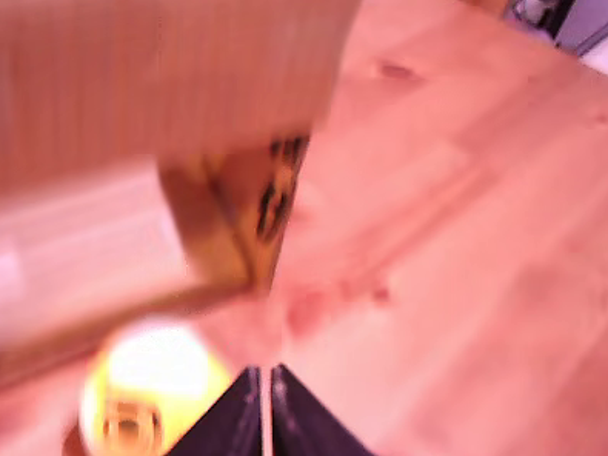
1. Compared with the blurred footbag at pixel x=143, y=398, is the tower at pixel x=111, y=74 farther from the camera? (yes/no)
no
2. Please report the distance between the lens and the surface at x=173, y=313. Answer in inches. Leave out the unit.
12.6
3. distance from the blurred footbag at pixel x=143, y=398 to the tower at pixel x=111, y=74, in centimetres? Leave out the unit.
11.4
